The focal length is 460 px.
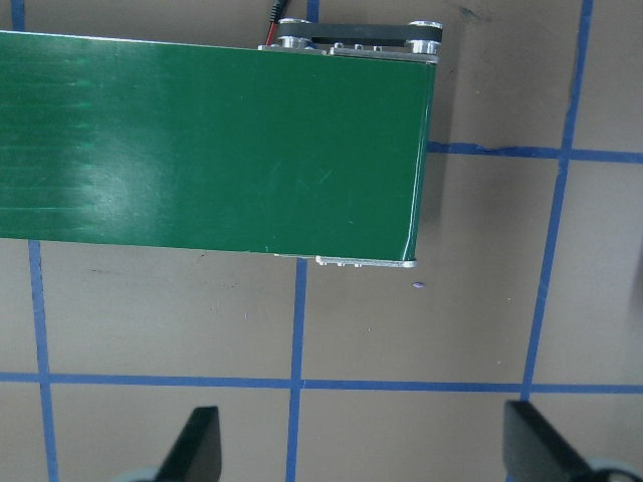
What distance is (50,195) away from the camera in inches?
13.51

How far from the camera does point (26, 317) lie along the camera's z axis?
17.15 inches

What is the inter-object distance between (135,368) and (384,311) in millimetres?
249

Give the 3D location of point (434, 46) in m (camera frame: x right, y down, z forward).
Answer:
(0.079, -0.140, 0.335)

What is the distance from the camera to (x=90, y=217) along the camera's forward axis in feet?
1.139

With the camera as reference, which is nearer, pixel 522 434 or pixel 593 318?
pixel 522 434

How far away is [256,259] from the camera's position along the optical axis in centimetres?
43.5

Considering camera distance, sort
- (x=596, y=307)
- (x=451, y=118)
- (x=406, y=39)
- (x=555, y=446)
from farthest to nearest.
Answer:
(x=596, y=307)
(x=451, y=118)
(x=406, y=39)
(x=555, y=446)

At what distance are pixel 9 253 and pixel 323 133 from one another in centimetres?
31.0

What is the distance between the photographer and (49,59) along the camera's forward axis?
0.326m

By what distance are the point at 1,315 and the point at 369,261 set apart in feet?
1.147

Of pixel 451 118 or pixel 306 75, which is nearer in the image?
pixel 306 75

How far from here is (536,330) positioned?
468 millimetres

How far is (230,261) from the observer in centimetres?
43.4

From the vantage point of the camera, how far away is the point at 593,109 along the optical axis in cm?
42.2

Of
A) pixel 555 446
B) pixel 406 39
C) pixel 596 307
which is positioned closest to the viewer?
pixel 555 446

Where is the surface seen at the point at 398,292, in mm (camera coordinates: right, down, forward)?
(70, 51, 450)

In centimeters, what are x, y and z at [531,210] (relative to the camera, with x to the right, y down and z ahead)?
(19.5, -2.8, 44.0)

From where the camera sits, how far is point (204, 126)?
339 mm

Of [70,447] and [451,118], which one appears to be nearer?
[451,118]

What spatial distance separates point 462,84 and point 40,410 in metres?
0.508

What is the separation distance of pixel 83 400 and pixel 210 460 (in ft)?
1.296

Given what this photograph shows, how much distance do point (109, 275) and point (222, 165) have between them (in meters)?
0.175
